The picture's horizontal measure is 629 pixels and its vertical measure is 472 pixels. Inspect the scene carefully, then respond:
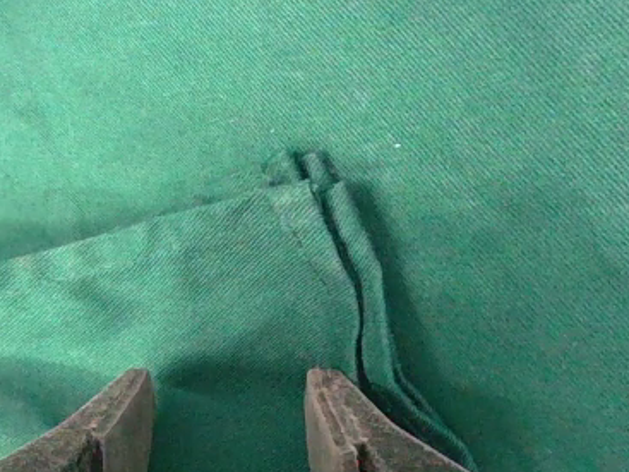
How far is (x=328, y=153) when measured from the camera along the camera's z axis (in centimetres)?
13.5

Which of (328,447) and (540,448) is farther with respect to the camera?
(540,448)

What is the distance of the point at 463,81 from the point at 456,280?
0.116 ft

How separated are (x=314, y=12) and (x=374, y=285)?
0.173ft

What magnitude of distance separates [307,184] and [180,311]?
0.042m

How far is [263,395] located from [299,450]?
15mm

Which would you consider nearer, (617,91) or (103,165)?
(617,91)

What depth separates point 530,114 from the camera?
118 millimetres

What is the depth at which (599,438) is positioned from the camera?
4.83 inches

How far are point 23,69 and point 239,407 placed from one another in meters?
0.098

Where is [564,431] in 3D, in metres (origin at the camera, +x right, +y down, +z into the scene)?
(0.046, 0.036, 0.125)

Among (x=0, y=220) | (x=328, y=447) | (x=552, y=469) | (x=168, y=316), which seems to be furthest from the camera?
(x=0, y=220)

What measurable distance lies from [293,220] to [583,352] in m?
0.059

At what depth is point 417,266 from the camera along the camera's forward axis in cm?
13.1

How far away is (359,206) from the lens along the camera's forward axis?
0.134 metres

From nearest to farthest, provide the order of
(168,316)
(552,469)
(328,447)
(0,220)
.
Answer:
(328,447), (552,469), (168,316), (0,220)

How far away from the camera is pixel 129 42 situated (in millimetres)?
150

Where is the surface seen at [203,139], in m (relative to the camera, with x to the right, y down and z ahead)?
(-0.024, -0.021, 0.147)

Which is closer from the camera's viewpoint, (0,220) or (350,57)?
(350,57)

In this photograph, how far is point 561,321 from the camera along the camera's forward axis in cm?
12.2

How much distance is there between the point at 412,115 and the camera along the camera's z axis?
0.127m

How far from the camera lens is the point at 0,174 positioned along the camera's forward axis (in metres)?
0.175

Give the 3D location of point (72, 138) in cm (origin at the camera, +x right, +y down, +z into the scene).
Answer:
(-5.9, -2.4, 16.3)
